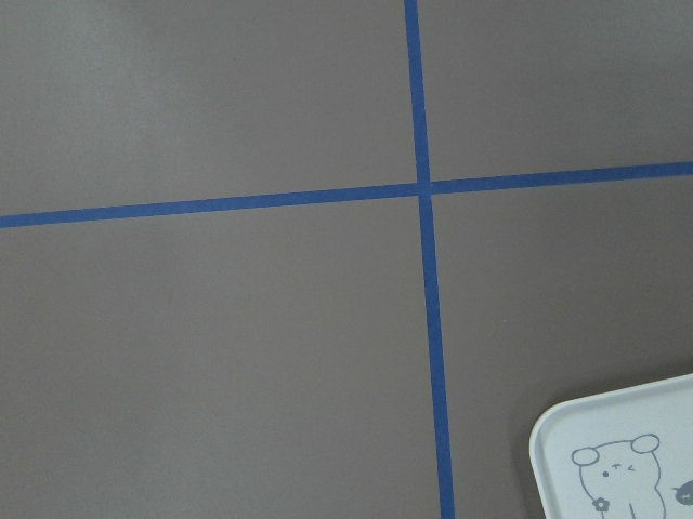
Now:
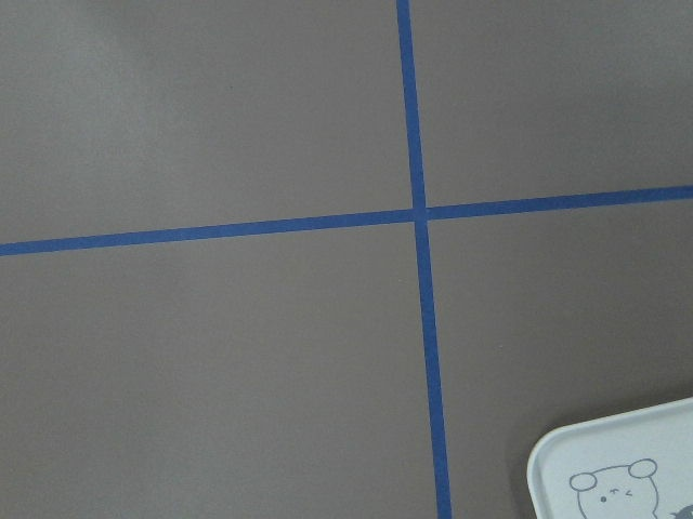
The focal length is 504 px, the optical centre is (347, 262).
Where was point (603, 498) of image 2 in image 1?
[605, 473]
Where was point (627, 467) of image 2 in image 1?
[630, 442]
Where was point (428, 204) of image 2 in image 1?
[432, 179]
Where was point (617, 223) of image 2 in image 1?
[623, 198]
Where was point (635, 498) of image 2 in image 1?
[637, 473]
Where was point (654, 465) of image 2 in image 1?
[657, 440]
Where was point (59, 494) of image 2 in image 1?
[57, 468]
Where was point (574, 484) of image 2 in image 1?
[576, 459]
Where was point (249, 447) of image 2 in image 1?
[250, 421]
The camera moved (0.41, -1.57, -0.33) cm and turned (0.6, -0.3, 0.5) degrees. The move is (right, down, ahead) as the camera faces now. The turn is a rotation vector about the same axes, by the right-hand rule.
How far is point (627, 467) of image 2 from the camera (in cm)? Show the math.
Same point in image 1: (630, 442)
Lens distortion: small
Without the rotation = (630, 442) rotated by (-0.6, 0.3, -0.5) degrees = (636, 446)
Parallax in y = 446 - 467 = -21 px
Pixels from centre = 446 - 262 = 184 px
Depth = (focal length * move down - pixels from centre * move ahead) / parallax = (504 * (-1.57) - 184 * (-0.33)) / (-21) = (-791.28 - (-60.72)) / (-21) = -730.56 / (-21) = 34.8 cm
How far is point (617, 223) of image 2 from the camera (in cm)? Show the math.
Same point in image 1: (623, 198)
Lens distortion: small
Without the rotation = (623, 198) rotated by (-0.6, 0.3, -0.5) degrees = (626, 201)
Parallax in y = 201 - 223 = -22 px
Pixels from centre = 201 - 262 = -61 px
Depth = (focal length * move down - pixels from centre * move ahead) / parallax = (504 * (-1.57) - (-61) * (-0.33)) / (-22) = (-791.28 - 20.13) / (-22) = -811.41 / (-22) = 36.9 cm
